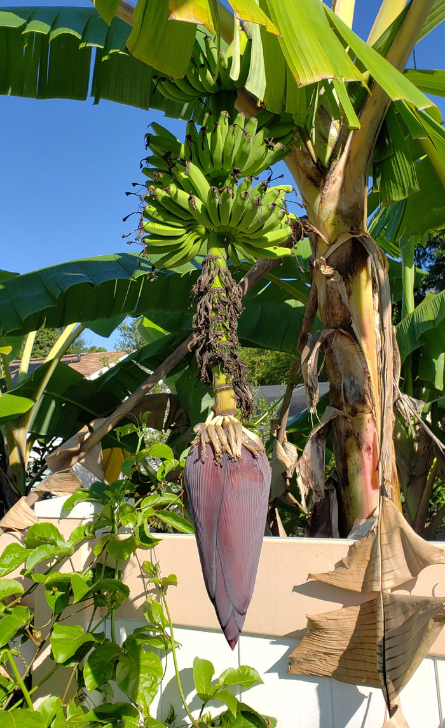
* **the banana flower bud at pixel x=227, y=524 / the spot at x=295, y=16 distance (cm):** 89.7
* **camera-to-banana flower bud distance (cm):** 85.9
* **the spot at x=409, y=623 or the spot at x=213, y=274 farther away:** spot at x=409, y=623
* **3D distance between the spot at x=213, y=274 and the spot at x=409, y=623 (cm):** 75.6
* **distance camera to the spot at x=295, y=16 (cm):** 113.1
